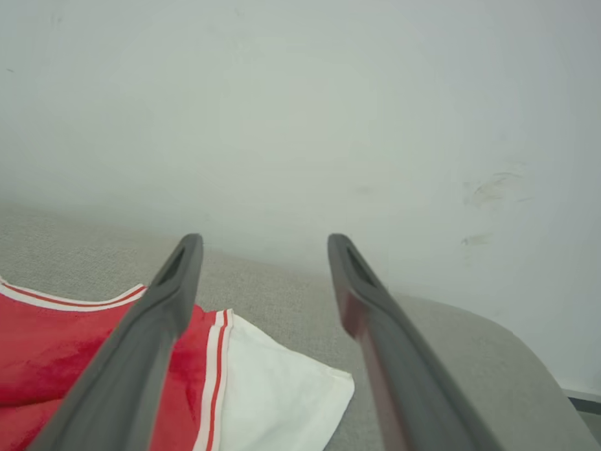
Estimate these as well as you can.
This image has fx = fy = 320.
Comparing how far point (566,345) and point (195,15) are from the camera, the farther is point (566,345).
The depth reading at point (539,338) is 690 mm.
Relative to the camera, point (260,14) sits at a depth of 447 mm.
